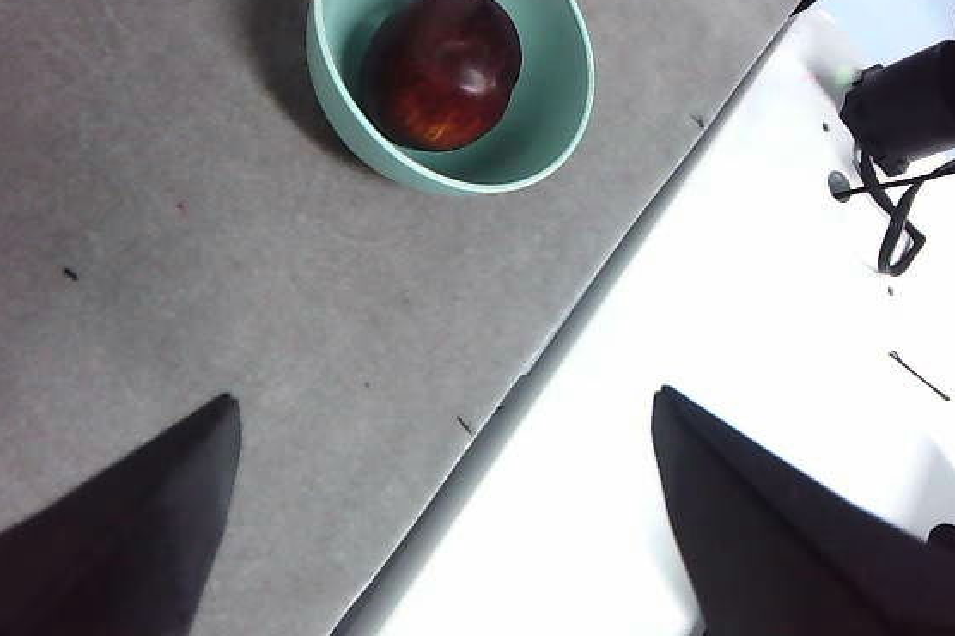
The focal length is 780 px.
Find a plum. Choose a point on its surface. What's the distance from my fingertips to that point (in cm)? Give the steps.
Where the fingertips would meet: pixel (455, 411), depth ≈ 12.3 cm
Plum: pixel (444, 71), depth ≈ 28.9 cm
Forward = object depth - fingertip depth = 28.9 - 12.3 = 16.6 cm
Right of the fingertips ≈ -0.3 cm
Down from the fingertips ≈ -8.6 cm
Distance = √(forward² + right² + down²) = √(16.6² + (-0.3)² + (-8.6)²) = 18.7 cm
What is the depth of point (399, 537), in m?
0.297
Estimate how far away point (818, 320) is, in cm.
43.6
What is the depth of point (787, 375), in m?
0.415
